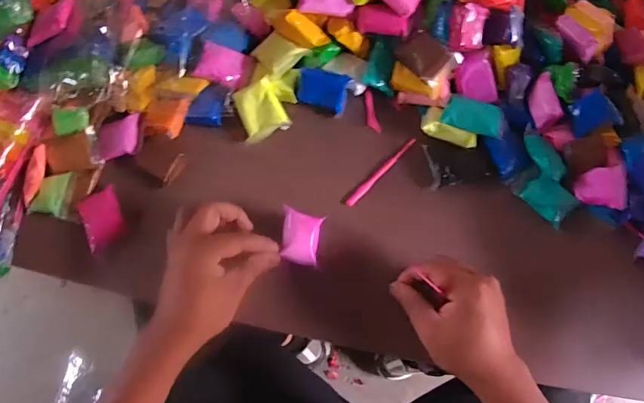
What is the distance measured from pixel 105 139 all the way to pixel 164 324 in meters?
0.253

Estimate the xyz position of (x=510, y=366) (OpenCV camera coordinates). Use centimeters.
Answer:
(16.7, 13.8, 36.3)

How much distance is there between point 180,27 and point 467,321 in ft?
1.467

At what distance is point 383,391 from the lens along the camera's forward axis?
100.6cm

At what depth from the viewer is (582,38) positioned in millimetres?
437

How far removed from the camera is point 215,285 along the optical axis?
0.401 metres

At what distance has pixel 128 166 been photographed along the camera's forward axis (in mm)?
491

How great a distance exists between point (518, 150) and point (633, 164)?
0.500 feet

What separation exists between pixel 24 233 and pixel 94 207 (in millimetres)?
115

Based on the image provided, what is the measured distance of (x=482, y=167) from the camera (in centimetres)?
47.8

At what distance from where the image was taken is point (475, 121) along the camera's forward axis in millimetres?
464

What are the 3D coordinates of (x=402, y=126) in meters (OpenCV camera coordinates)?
(0.089, -0.086, 0.509)

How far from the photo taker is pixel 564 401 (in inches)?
19.29

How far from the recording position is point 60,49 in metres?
0.432

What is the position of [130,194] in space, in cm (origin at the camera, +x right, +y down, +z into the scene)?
(-21.7, -1.4, 49.9)

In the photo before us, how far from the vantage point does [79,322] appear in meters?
1.305
